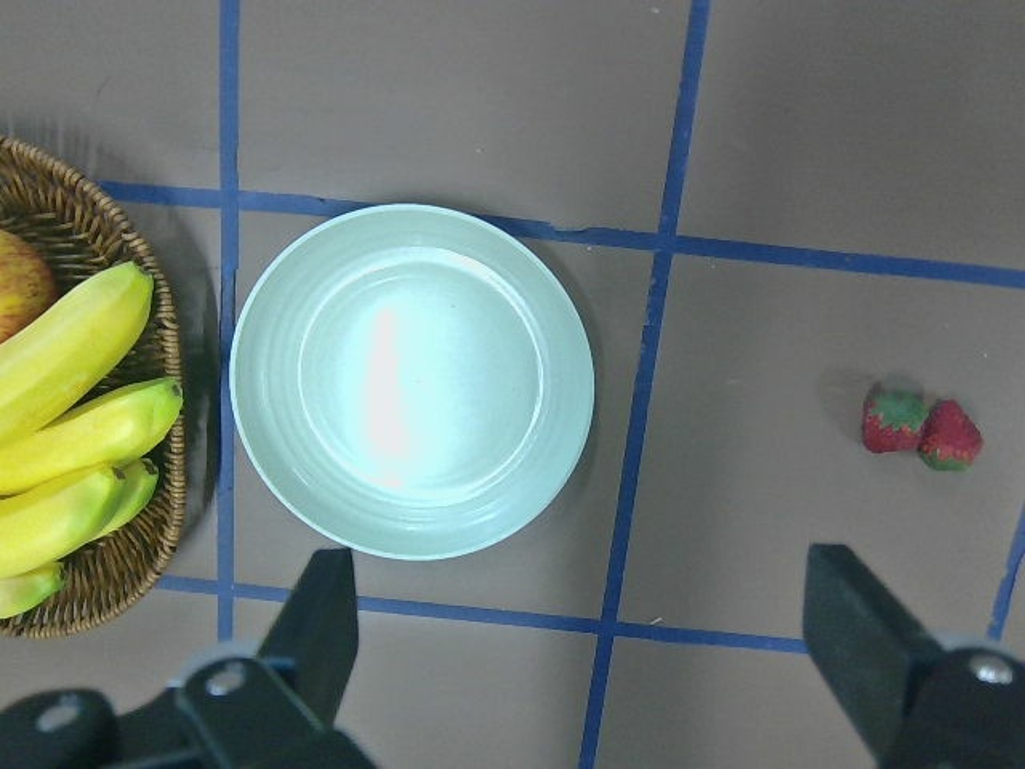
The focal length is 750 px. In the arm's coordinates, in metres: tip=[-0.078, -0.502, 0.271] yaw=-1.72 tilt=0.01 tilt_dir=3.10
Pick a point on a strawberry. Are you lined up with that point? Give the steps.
Strawberry: pixel (952, 439)
Spot straight below the gripper: (556, 351)
Error right in the picture ≈ 0.215 m
Error up in the picture ≈ -0.053 m
Picture right, in the arm's axes = (cos(yaw), sin(yaw)) = (cos(-1.72), sin(-1.72)) = (-0.149, -0.989)
Picture up, in the arm's axes = (-sin(yaw), cos(yaw)) = (0.989, -0.149)
Move = error right · picture right + error up · picture up = 0.215 · (-0.149, -0.989) + (-0.053) · (0.989, -0.149) = (-0.084, -0.205) m
New position = tip + move = (-0.078, -0.502) + (-0.084, -0.205) = (-0.162, -0.707) m
Distance to move = √((-0.084)² + (-0.205)²) = 0.222 m
Lined up (within 0.02 m)? 0.222 ≥ 0.02, so no
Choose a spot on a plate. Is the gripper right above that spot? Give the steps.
Plate: pixel (410, 375)
Spot straight below the gripper: (556, 351)
Error right in the picture ≈ -0.082 m
Error up in the picture ≈ -0.014 m
Picture right, in the arm's axes = (cos(yaw), sin(yaw)) = (cos(-1.72), sin(-1.72)) = (-0.149, -0.989)
Picture up, in the arm's axes = (-sin(yaw), cos(yaw)) = (0.989, -0.149)
Move = error right · picture right + error up · picture up = -0.082 · (-0.149, -0.989) + (-0.014) · (0.989, -0.149) = (-0.002, 0.083) m
New position = tip + move = (-0.078, -0.502) + (-0.002, 0.083) = (-0.080, -0.419) m
Distance to move = √((-0.002)² + 0.083²) = 0.083 m
Lined up (within 0.02 m)? 0.083 ≥ 0.02, so no
